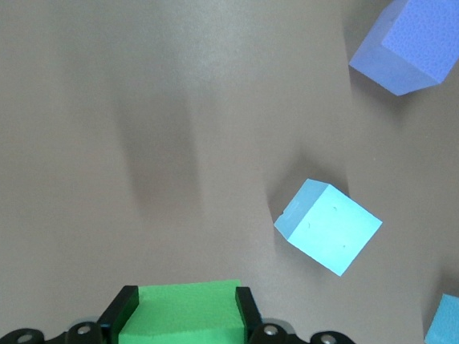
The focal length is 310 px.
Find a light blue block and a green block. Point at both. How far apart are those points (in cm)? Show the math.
Light blue block: pixel (442, 337), depth ≈ 32.7 cm
Green block: pixel (182, 337), depth ≈ 12.7 cm
Gap in the image plane ≈ 27.6 cm
Depth gap = 32.7 - 12.7 = 20.0 cm
Total distance = √(gap in the image plane² + depth gap²) = √(27.6² + 20.0²) = 34.1 cm
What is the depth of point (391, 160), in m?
0.321
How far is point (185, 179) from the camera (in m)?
0.327
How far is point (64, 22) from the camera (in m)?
0.307
